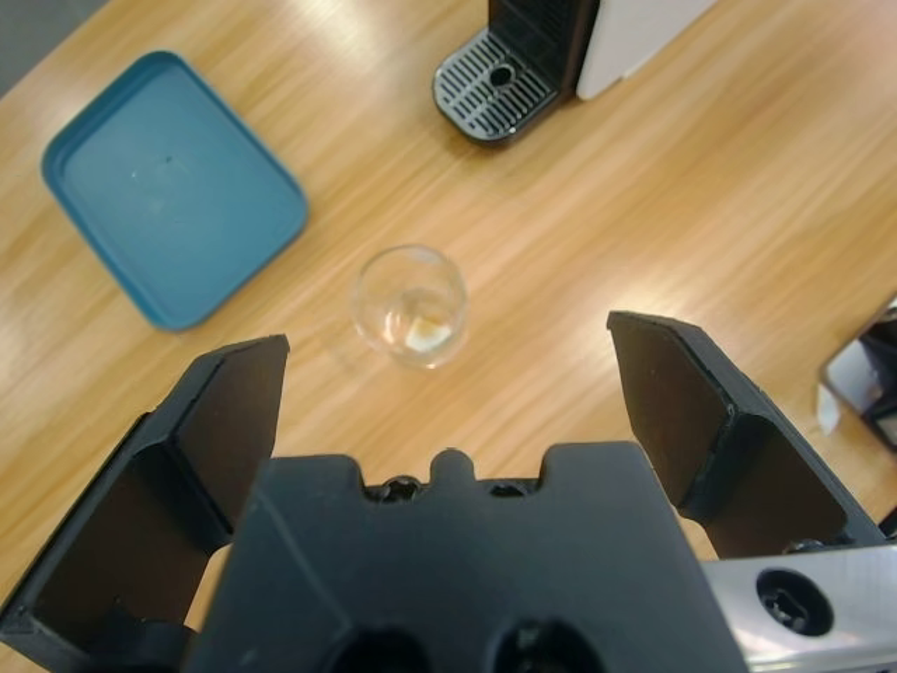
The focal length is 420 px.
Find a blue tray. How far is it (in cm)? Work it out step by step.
Position in the image: (185, 206)
Edges: (98, 254), (243, 124)
Span in the image = √((243 - 98)² + (254 - 124)²) = 195 px
Actual span ≈ 17.0 cm
Distance from the camera = focal length × actual span / span in the image = 420 × 17.0 / 195 = 36.6 cm
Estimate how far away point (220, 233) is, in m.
0.35
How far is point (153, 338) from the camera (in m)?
0.35
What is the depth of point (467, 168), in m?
0.34
